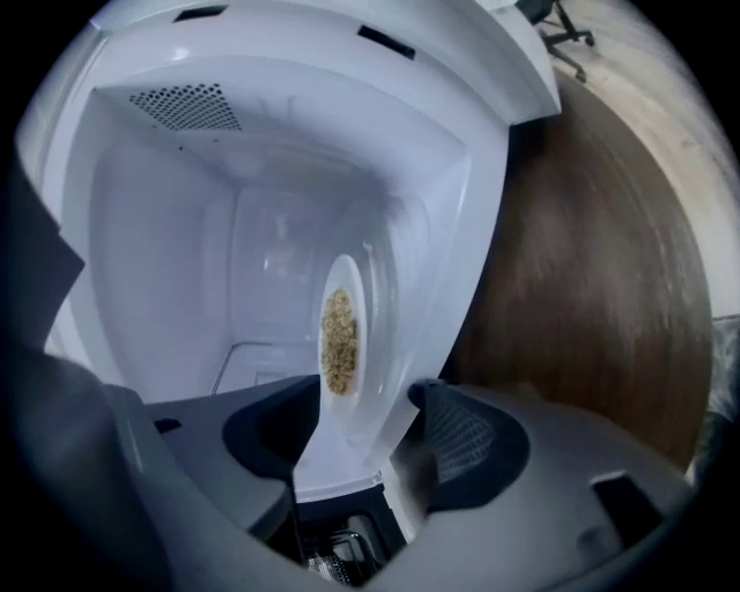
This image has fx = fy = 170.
how far the spot at 264,234 from the spot at 297,229
(Unit: centimetres) Tell me briefly.
=> Straight line: 5.8 cm.
how far the spot at 497,322 from the spot at 253,296
(Unit: centimetres) Tell me briefly.
=> Straight line: 35.7 cm.
how far the spot at 222,363 from the spot at 445,163
(Unit: centimetres) Tell me briefly.
=> Straight line: 37.8 cm.
Give the depth of the spot at 472,294 relative to the camera. (Unit: centimetres) Tell me briefly.
=> It's 9.2 cm away.
Which of the two, the spot at 445,163 or the spot at 222,363, is further from the camera? Tell me briefly.
=> The spot at 222,363 lies farther out.
Could you figure out which of the spot at 497,322 and the spot at 264,234 is farther away? Tell me briefly.
=> The spot at 264,234.
Checking: how far is the spot at 253,296 from my camera right now? (Unit: centimetres) Tell me briefly.
=> 29.2 cm.
